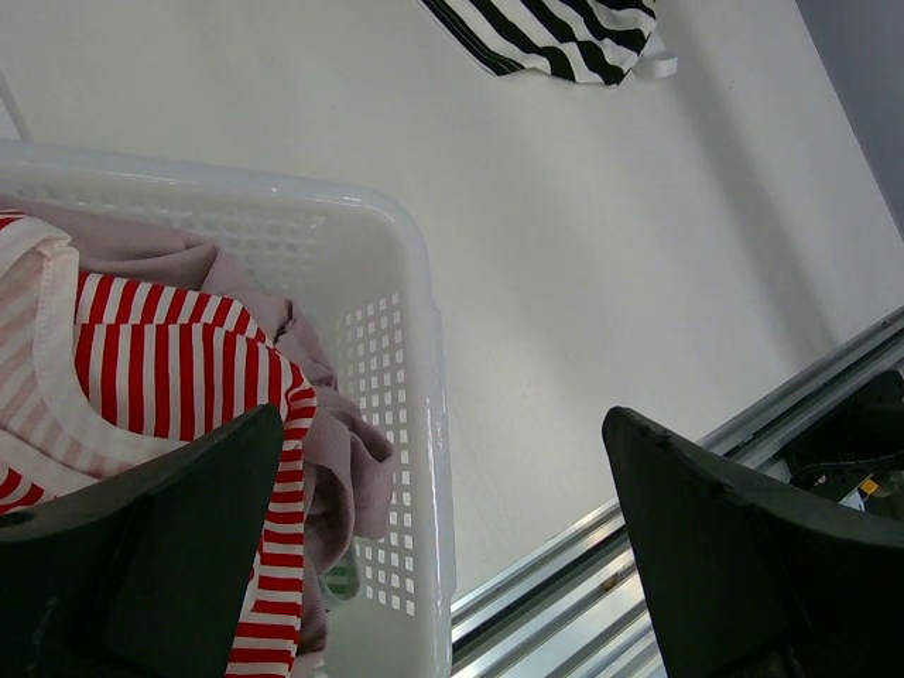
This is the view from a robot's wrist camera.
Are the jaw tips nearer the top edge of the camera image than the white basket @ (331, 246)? no
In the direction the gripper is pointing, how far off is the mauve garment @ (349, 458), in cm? 4.4 cm
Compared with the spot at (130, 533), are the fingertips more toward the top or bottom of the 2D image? top
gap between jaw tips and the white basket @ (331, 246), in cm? 17.6 cm
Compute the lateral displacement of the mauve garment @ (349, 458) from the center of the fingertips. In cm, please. 4.7 cm left
